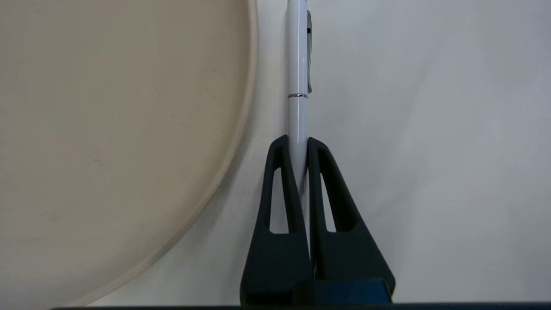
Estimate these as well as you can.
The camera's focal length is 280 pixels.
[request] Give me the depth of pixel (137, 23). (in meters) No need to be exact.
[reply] It's about 0.12 m away.
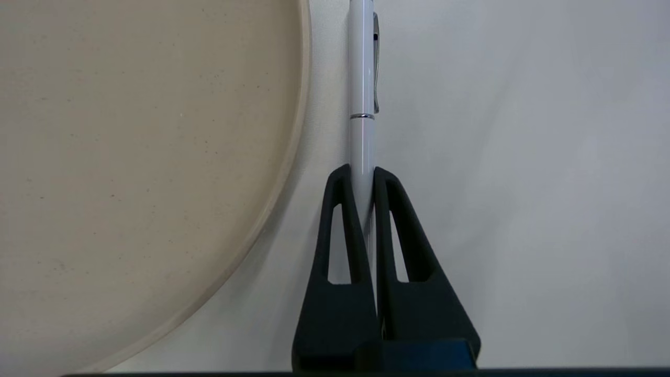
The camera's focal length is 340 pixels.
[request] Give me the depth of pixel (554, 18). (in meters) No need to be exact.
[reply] It's about 0.14 m away.
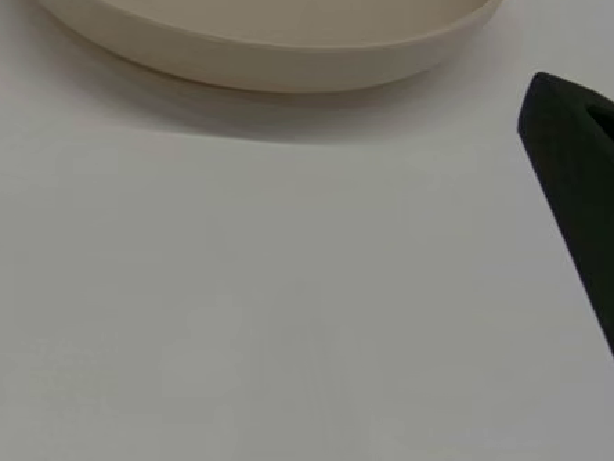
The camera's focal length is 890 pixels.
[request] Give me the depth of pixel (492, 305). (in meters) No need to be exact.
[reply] It's about 0.27 m away.
